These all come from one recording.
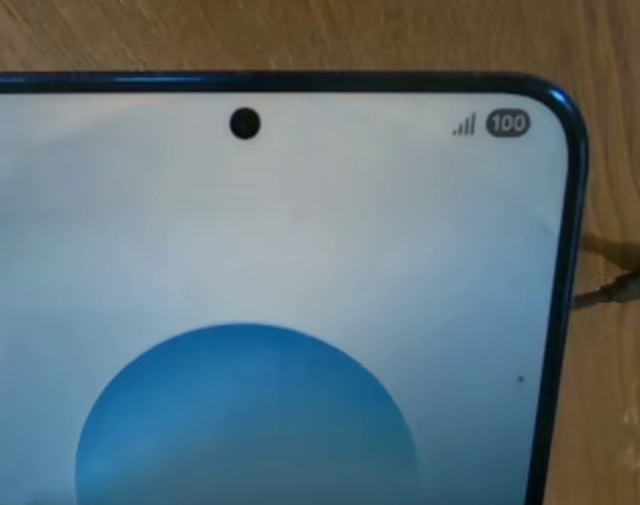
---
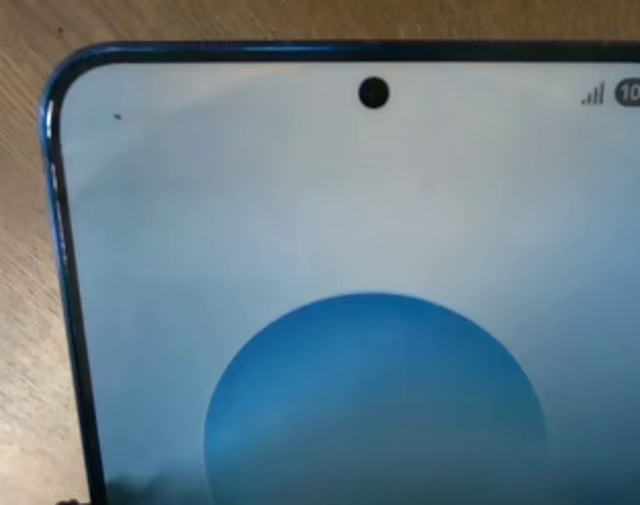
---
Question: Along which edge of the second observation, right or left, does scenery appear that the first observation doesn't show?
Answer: Left.

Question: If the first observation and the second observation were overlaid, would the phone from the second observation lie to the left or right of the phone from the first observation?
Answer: Right.

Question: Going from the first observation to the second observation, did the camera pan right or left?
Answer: Left.

